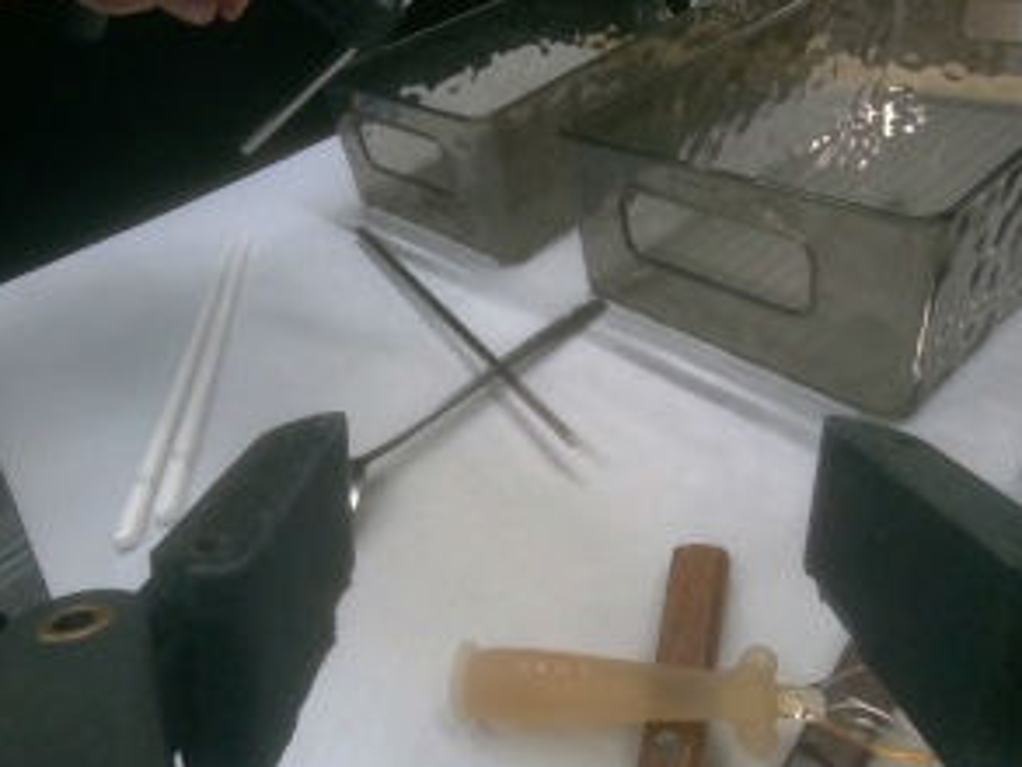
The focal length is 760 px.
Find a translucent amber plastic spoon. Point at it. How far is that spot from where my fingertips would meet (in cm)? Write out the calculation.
Where the fingertips would meet: at (571, 456), depth ~ 11.2 cm
Translucent amber plastic spoon: at (514, 685), depth ~ 18.8 cm
Forward = object depth - fingertip depth = 18.8 - 11.2 = 7.6 cm
Right of the fingertips ~ -0.8 cm
Down from the fingertips ~ 6.1 cm
Total distance = sqrt(forward**2 + right**2 + down**2) = sqrt(7.6**2 + (-0.8)**2 + 6.1**2) = 9.8 cm
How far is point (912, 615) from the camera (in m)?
0.081
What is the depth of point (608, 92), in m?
0.366
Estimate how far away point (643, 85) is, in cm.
31.8
